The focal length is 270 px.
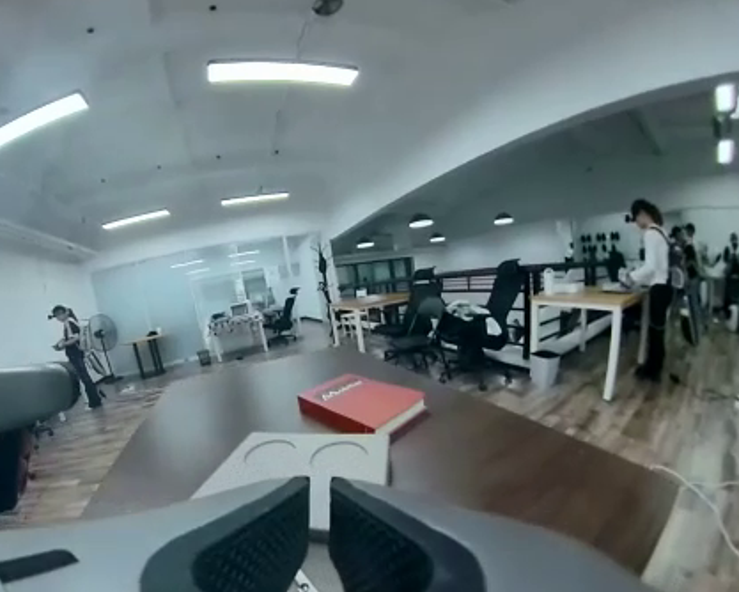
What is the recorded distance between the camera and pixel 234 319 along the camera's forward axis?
169.72 inches

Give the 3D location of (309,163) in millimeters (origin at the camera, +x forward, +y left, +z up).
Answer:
(5213, 1119, 2685)

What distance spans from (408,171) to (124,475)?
3805 mm

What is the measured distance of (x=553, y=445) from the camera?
0.35 meters

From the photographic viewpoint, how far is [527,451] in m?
0.35

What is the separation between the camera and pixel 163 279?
15.016ft

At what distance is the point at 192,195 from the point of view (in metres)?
4.70

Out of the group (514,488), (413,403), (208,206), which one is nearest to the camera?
(514,488)

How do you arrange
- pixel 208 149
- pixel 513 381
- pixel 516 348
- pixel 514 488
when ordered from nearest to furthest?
pixel 514 488, pixel 513 381, pixel 516 348, pixel 208 149

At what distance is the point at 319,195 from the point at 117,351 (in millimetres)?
5470

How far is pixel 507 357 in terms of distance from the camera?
8.501ft

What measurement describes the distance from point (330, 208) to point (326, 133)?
176.4 cm

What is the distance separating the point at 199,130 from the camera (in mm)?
3142

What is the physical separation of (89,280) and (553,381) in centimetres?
765.4

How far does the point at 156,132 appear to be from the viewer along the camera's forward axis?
2.78m

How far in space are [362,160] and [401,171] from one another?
1.02 m

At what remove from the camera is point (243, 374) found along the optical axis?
900 millimetres

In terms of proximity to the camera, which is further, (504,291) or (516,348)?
(516,348)

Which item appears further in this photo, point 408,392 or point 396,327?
point 396,327

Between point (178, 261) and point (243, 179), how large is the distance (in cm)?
213.1

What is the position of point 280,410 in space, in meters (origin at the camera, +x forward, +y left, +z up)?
(0.582, 0.211, -0.274)

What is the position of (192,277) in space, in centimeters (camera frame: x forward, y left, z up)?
(484.9, 359.7, 51.8)

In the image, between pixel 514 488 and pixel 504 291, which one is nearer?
pixel 514 488
